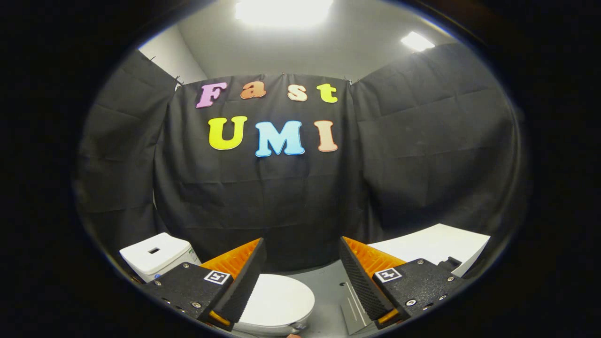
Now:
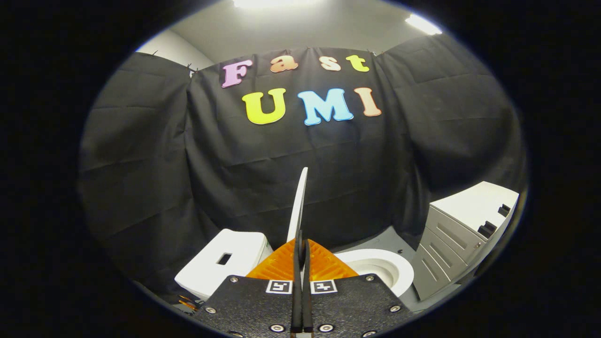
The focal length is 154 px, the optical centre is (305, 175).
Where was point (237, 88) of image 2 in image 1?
[207, 111]
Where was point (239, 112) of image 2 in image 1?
[203, 135]
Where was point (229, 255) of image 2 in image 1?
[158, 249]
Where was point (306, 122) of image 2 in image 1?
[257, 153]
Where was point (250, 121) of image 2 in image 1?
[210, 145]
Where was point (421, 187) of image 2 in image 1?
[372, 225]
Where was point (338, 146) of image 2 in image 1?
[284, 178]
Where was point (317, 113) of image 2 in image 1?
[269, 146]
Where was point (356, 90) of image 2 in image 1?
[316, 123]
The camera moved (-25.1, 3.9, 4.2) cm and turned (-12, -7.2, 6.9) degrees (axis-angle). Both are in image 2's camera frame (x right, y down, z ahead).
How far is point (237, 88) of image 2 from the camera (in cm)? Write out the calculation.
In image 1: (207, 111)
Lens distortion: too large to triangulate
Depth by eye ≈ 90.4 cm
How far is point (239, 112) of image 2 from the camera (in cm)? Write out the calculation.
In image 1: (203, 135)
Lens distortion: too large to triangulate
Depth by eye ≈ 92.9 cm
